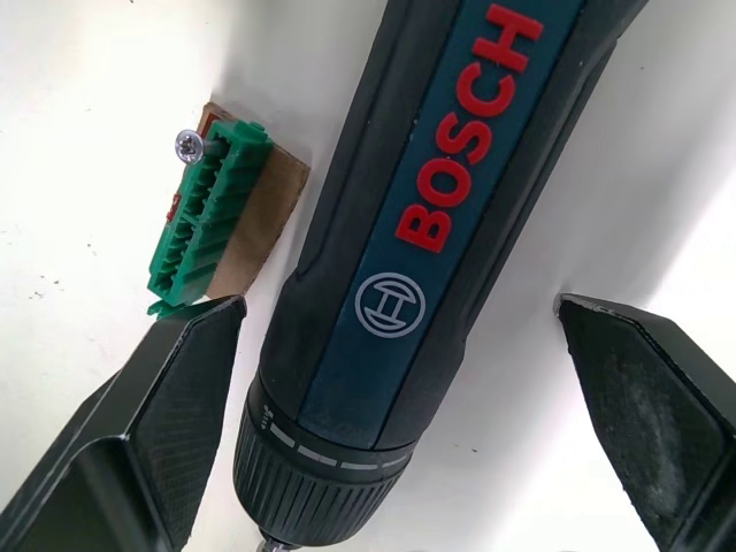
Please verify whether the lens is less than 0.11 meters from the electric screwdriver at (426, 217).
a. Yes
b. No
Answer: a. Yes
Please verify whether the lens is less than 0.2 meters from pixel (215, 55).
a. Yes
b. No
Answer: a. Yes
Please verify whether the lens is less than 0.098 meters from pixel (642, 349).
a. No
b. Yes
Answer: b. Yes
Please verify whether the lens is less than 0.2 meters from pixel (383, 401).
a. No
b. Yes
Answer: b. Yes
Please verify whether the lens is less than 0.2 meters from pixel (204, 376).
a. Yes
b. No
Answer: a. Yes
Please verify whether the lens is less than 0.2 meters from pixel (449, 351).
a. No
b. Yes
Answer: b. Yes
